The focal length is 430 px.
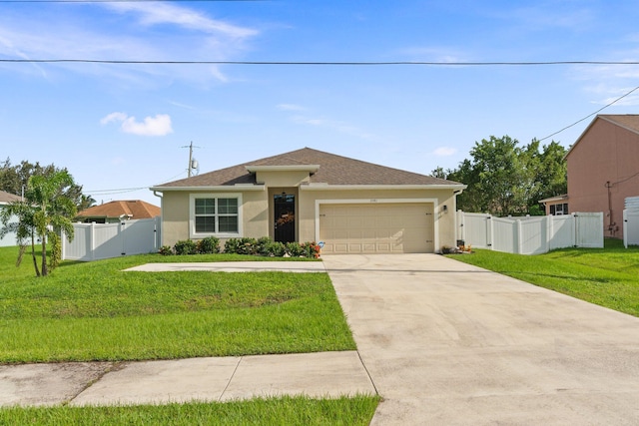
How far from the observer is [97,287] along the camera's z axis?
9.88m

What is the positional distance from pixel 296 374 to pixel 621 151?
25.1 metres

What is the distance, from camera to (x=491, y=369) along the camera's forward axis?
4.88 meters

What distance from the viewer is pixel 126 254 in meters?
18.6

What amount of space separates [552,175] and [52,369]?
39199mm

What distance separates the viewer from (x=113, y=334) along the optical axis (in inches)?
258

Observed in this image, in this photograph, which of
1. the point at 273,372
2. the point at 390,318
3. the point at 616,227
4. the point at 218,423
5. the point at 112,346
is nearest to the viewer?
the point at 218,423

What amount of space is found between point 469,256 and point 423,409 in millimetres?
12408

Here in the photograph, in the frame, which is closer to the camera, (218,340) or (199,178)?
(218,340)

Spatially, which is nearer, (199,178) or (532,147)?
(199,178)

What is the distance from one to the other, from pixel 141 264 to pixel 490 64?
523 inches

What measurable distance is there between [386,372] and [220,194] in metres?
13.2

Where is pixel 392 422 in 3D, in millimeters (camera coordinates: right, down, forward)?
(617, 1762, 3602)

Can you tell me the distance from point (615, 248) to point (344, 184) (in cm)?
1213

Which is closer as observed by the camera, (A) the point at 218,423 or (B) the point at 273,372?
(A) the point at 218,423

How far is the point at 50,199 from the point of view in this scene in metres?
12.9

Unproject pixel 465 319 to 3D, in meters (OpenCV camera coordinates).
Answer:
(2.44, 1.78, 7.15)

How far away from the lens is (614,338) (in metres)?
6.03

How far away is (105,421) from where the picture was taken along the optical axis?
3.62 meters

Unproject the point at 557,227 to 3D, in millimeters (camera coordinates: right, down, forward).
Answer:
(10736, 675, 19328)

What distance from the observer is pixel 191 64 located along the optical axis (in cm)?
1381

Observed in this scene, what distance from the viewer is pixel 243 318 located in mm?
7223

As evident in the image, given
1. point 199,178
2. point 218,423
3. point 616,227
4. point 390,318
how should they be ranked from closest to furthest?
point 218,423 < point 390,318 < point 199,178 < point 616,227
